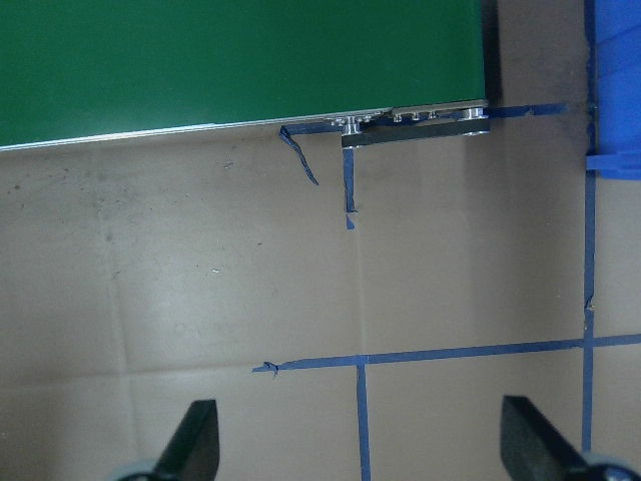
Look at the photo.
distance from the surface at (x=477, y=55) to the surface at (x=391, y=216) is roughly 16.4 cm
From the lens, the surface at (x=391, y=216) is about 46.5 cm away.
Looking at the surface at (x=552, y=296) and the surface at (x=131, y=104), the camera sits closer to the surface at (x=131, y=104).
The distance between the lens and the surface at (x=267, y=333) is 48.2 cm.
The surface at (x=477, y=55) lies at roughly 37.5 cm from the camera.
